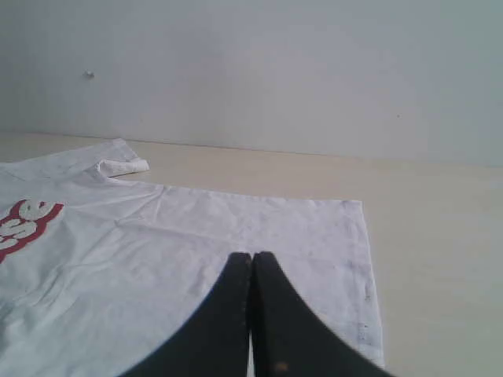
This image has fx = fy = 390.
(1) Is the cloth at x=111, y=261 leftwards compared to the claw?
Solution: yes
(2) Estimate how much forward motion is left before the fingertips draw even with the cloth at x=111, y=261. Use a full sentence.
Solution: In the pointing direction, the distance still to close between the jaws and the cloth at x=111, y=261 is 27.7 cm.
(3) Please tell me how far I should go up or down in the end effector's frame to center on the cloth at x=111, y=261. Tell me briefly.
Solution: It's 17.2 cm down.
